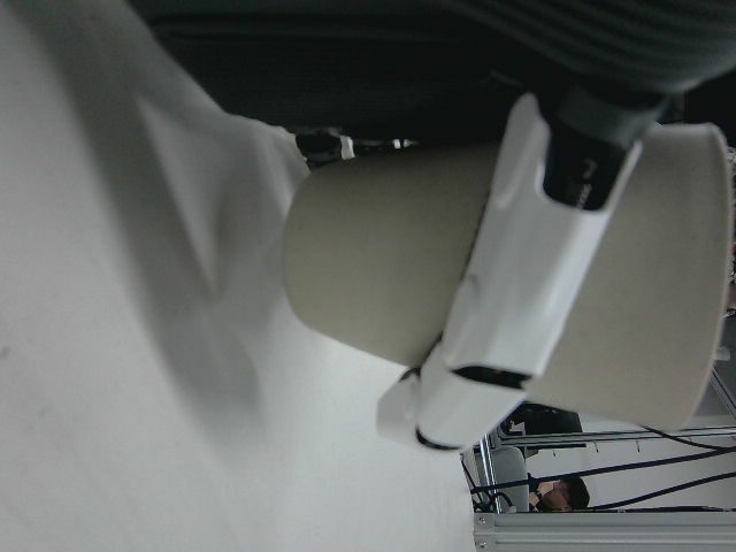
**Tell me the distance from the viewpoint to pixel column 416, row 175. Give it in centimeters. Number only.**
11.0

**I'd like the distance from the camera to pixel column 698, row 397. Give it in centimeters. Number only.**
9.1

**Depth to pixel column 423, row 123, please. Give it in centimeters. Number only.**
9.9

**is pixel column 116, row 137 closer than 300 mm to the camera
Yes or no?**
yes

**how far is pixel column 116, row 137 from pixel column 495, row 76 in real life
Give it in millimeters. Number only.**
90

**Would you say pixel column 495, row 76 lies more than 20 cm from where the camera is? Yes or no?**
no

